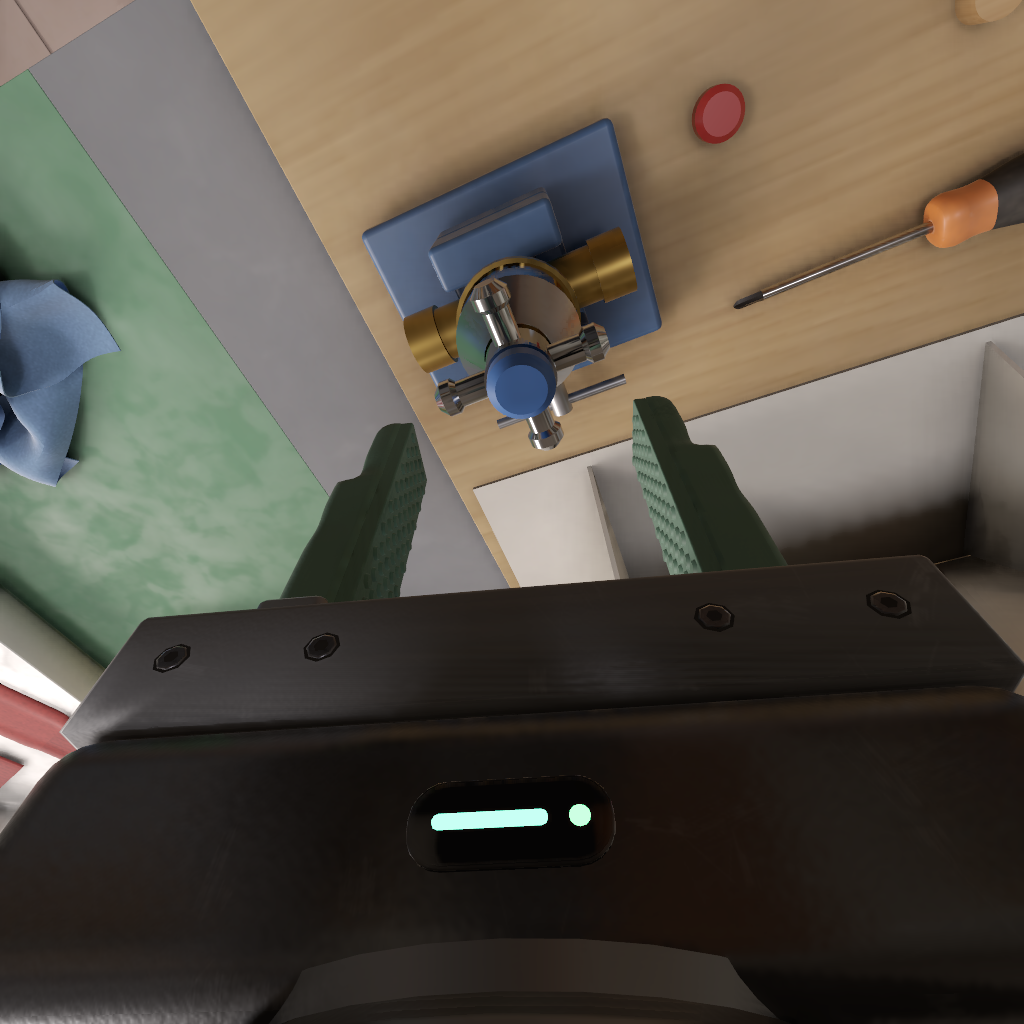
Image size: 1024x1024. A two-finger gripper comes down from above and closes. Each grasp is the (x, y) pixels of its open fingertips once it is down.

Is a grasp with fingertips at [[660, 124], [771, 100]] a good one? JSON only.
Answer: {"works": true}

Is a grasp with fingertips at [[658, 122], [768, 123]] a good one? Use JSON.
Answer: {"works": true}

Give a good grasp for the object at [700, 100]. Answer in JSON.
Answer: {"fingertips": [[708, 168], [722, 54]]}

